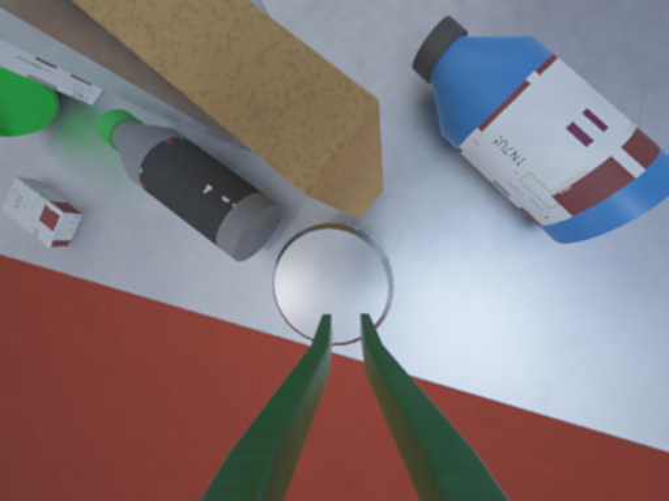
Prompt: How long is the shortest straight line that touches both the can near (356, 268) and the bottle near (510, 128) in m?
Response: 0.076 m.

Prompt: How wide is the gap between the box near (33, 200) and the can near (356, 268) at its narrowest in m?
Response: 0.211 m.

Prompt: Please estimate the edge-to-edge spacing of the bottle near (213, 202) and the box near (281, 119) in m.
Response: 0.028 m.

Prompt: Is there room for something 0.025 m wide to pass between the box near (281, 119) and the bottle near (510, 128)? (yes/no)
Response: Yes.

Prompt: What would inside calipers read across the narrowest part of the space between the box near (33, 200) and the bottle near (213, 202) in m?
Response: 0.086 m.

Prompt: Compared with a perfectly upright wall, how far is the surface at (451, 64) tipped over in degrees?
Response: 48 degrees.

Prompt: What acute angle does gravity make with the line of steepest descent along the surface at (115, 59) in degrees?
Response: 0 degrees.

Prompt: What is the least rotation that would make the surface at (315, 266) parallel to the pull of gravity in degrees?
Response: 90 degrees.

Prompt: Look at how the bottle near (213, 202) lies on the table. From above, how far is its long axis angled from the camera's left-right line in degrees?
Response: 35 degrees.

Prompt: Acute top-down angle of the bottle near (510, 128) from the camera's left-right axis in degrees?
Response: 45 degrees.

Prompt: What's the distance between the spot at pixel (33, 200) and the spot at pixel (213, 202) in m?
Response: 0.211 m.

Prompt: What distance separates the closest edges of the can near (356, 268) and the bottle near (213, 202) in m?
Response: 0.022 m.

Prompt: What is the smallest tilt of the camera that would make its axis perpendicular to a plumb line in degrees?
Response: 78 degrees.

